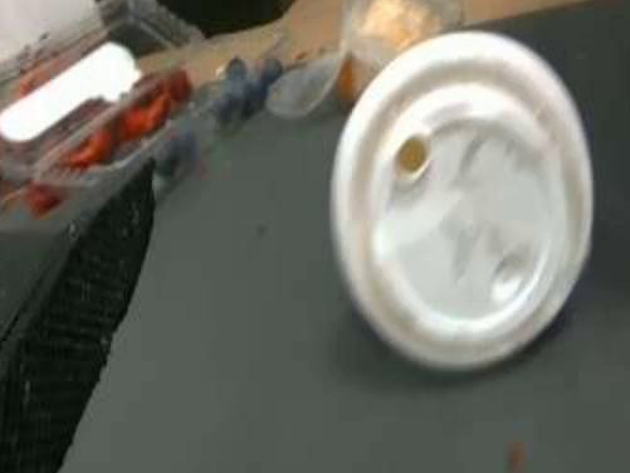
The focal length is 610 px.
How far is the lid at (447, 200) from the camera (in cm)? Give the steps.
Physical size ≈ 8.9 cm
Opposite edges: (332, 200), (591, 200)
Size in the image = 591 − 332 = 259 px
Distance = focal length × physical size ÷ size in the image = 610 × 8.9 ÷ 259 = 21.0 cm
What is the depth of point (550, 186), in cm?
20.5
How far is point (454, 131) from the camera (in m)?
0.205
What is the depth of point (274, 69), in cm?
51.4
